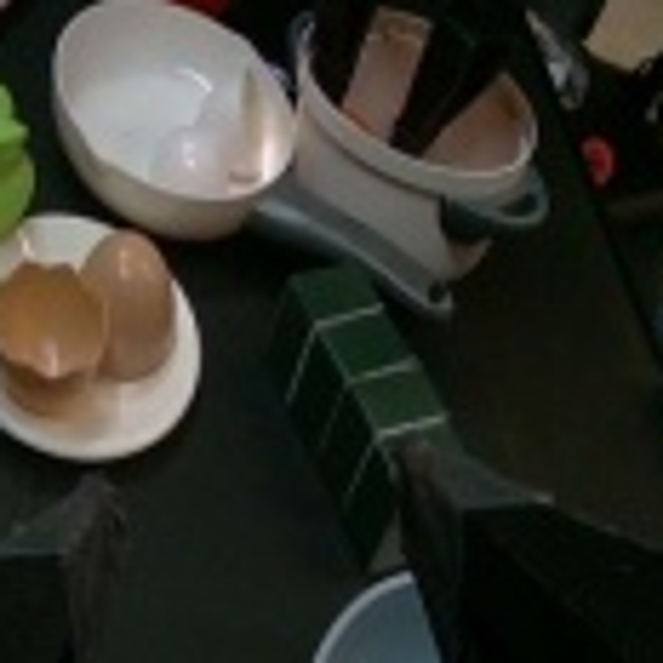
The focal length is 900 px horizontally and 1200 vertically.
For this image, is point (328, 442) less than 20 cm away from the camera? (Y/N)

N

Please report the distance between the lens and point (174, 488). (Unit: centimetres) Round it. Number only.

35

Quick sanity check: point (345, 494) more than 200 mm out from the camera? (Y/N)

Y

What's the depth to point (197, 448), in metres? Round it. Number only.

0.36

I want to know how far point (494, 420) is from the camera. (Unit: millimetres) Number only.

439

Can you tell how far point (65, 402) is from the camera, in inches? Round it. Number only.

13

